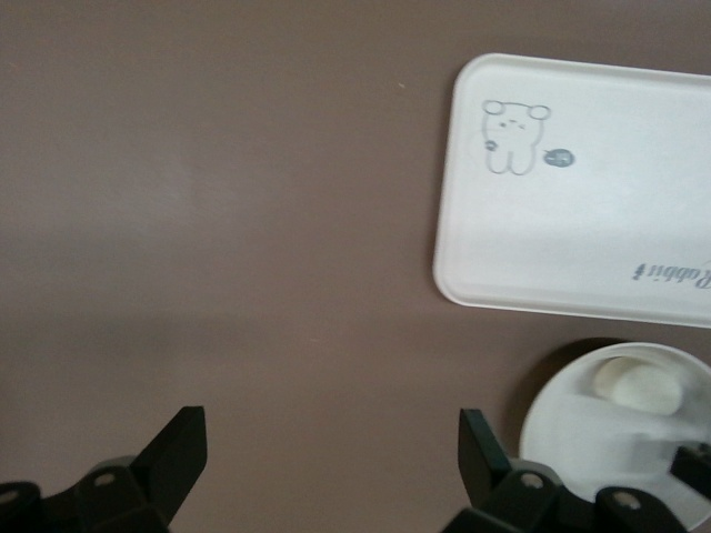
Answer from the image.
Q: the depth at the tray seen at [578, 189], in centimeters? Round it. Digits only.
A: 39
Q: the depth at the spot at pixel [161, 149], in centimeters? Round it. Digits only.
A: 38
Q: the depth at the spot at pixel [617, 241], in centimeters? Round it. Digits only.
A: 39
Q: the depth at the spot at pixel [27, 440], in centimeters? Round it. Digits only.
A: 41
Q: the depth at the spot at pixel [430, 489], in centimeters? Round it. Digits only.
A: 43
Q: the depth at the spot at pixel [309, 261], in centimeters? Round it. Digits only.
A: 40
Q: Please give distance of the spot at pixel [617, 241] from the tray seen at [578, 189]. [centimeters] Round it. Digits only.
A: 6
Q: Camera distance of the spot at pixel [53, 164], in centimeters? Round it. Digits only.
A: 38
